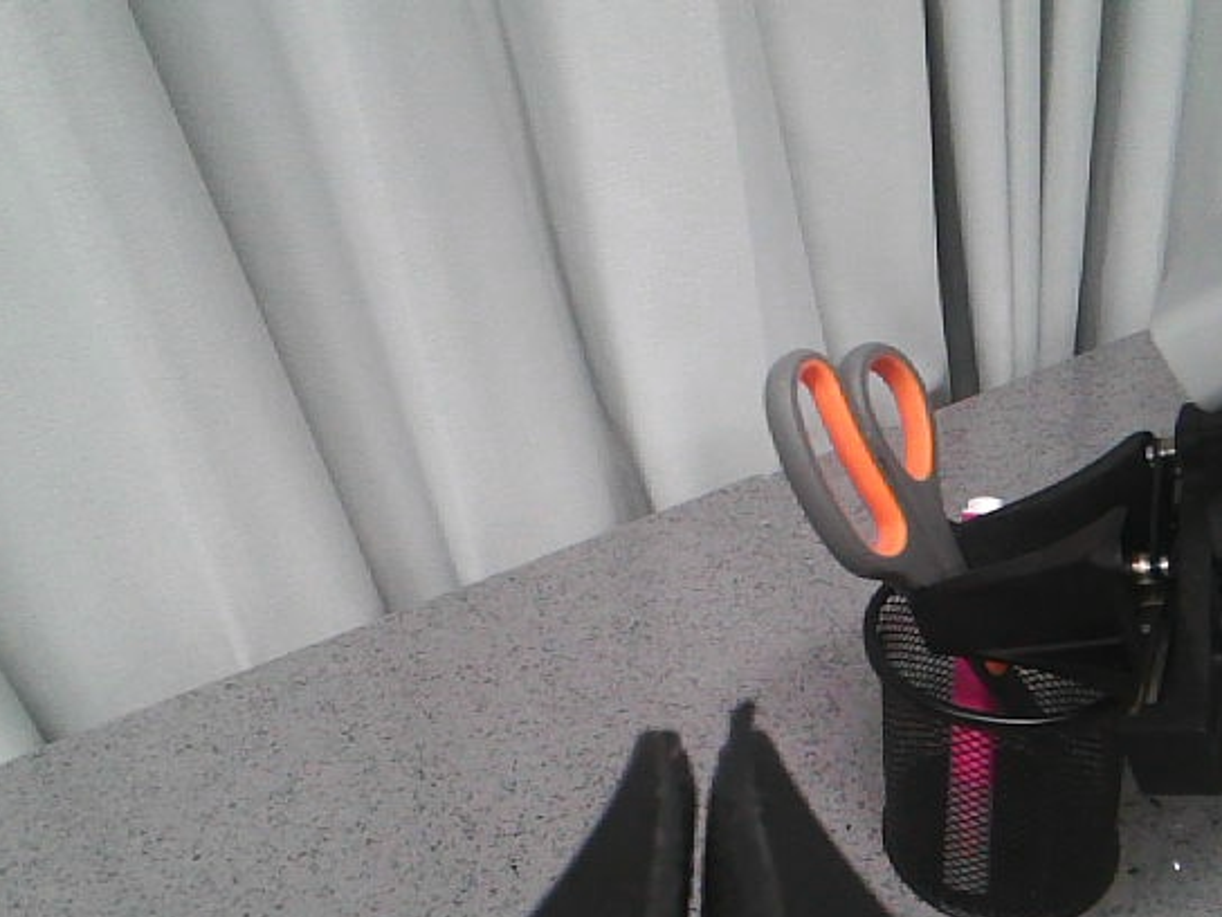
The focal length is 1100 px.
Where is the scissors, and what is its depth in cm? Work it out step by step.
Pixel: (913, 551)
Endpoints: (838, 369), (891, 582)
Size in pixels = √((891 - 838)² + (582 - 369)²) = 219 px
True size ≈ 6.4 cm
Depth = focal length × true size / size in pixels = 1100 × 6.4 / 219 = 32.1 cm
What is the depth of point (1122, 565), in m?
0.281
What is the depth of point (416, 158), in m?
0.462
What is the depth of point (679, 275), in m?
0.552
